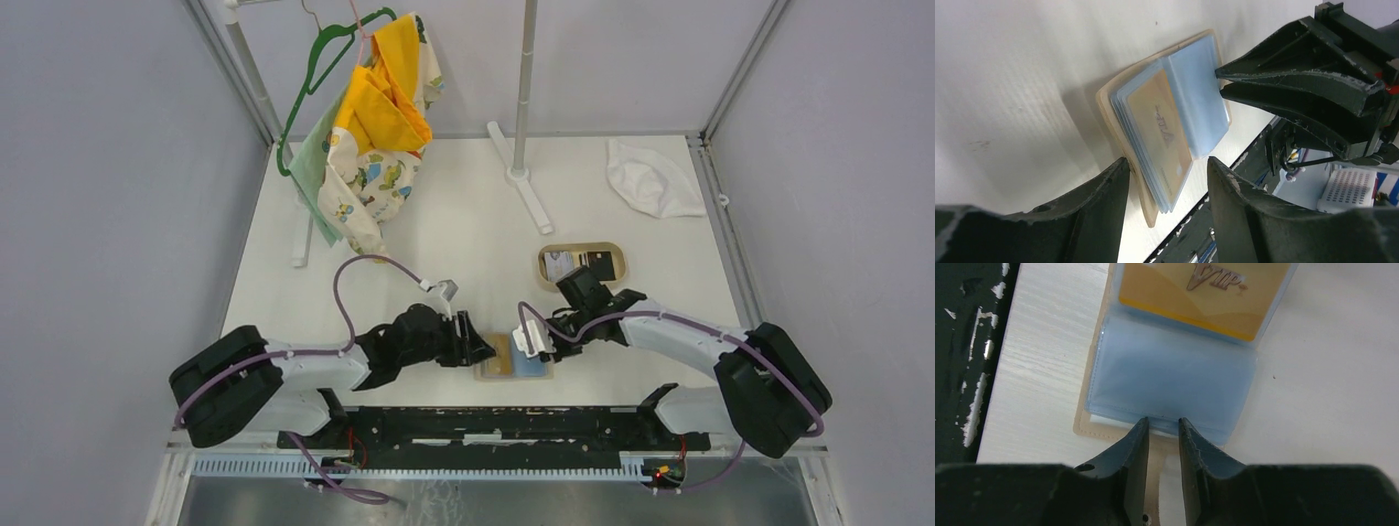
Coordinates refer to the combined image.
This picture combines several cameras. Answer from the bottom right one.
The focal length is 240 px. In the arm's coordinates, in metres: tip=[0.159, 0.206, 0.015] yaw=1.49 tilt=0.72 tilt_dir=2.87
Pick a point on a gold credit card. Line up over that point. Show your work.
Gold credit card: pixel (1198, 296)
Where the gripper would land: (1163, 421)
Gap right in the picture ≈ 0.019 m
Gap up in the picture ≈ 0.074 m
Picture right, in the arm's axes = (cos(yaw), sin(yaw)) = (cos(1.49), sin(1.49)) = (0.081, 0.997)
Picture up, in the arm's axes = (-sin(yaw), cos(yaw)) = (-0.997, 0.081)
Move = gap right · picture right + gap up · picture up = 0.019 · (0.081, 0.997) + 0.074 · (-0.997, 0.081) = (-0.072, 0.025) m
Goal = tip + move = (0.159, 0.206) + (-0.072, 0.025) = (0.087, 0.231) m
Distance to move = √((-0.072)² + 0.025²) = 0.076 m
Lined up to begin with (within 0.02 m)? 0.076 ≥ 0.02, so no
